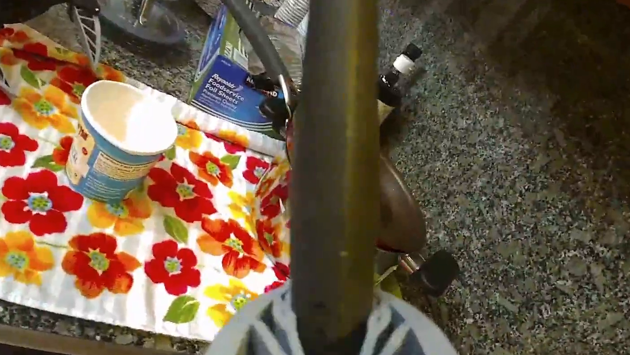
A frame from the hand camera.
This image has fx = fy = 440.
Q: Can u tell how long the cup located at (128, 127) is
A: around 113mm
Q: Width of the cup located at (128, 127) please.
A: 77mm
